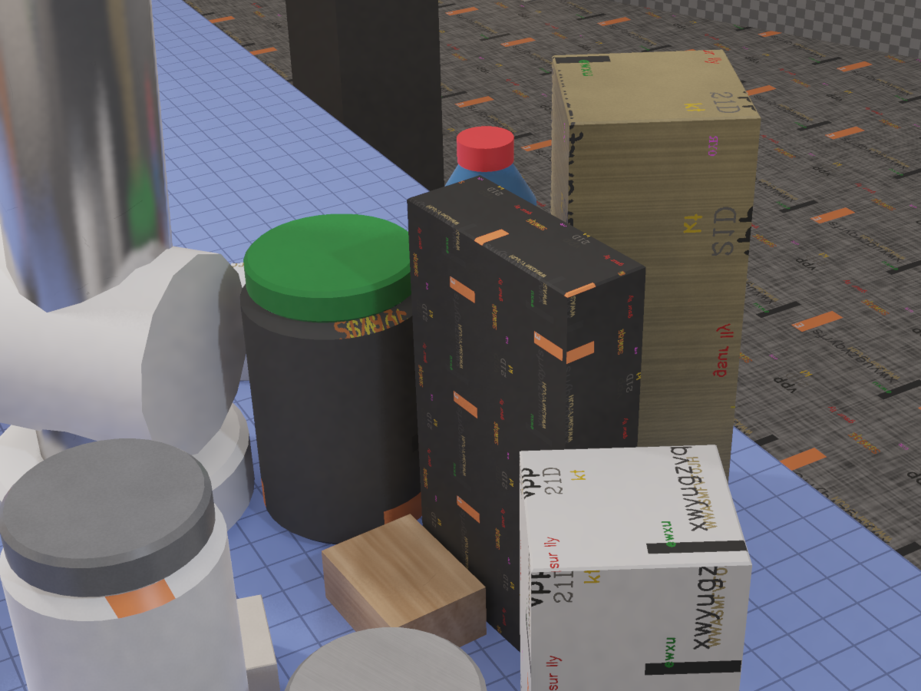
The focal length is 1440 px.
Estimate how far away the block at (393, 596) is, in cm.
62.2
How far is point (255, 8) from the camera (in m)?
3.522
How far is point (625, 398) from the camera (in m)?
0.525
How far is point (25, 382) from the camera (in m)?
0.612
